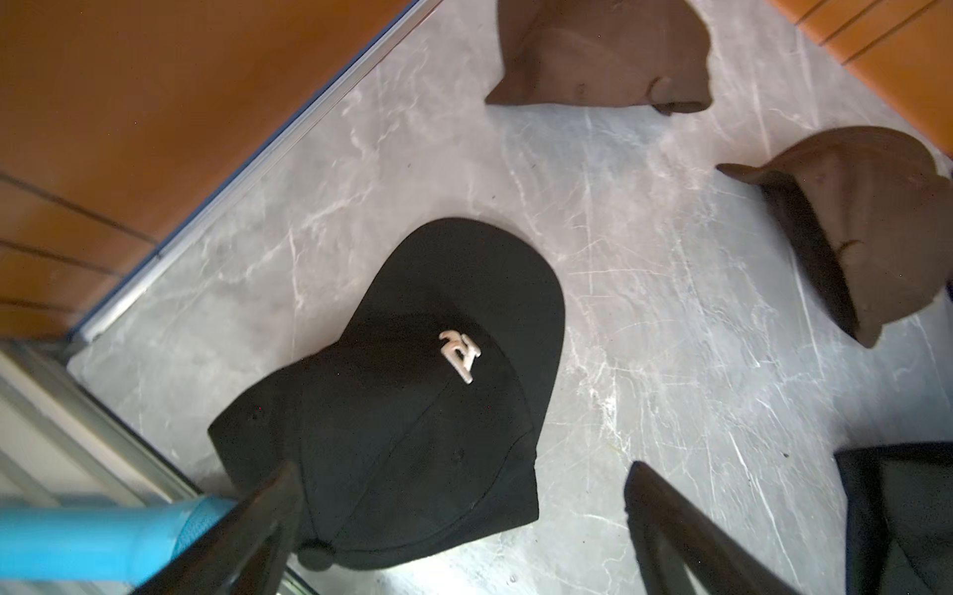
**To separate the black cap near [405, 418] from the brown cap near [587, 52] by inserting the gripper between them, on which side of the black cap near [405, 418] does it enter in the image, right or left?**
Right.

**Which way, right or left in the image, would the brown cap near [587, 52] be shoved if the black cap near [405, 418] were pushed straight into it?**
Right.

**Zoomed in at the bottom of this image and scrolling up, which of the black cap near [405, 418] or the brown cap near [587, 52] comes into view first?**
The black cap.

